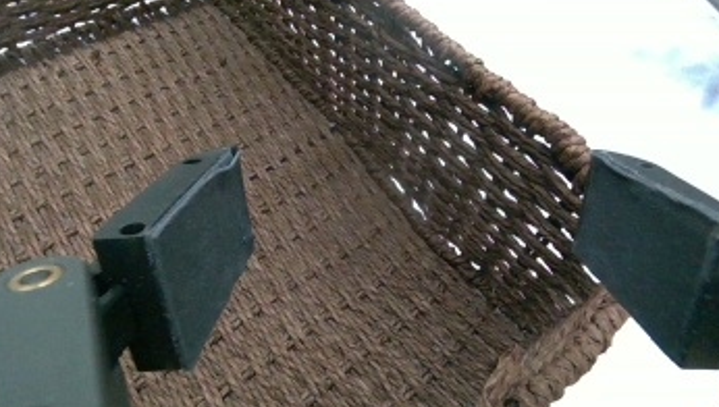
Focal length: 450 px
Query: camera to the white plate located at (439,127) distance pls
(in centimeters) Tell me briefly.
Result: I don't see the white plate anywhere in the frame.
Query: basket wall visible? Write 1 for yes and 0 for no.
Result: 1
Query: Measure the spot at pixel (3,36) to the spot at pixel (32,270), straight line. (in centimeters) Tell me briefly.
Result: Roughly 33.7 cm.
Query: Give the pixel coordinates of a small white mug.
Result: I don't see any small white mug in this image.
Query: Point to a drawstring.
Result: I don't see any drawstring in this image.
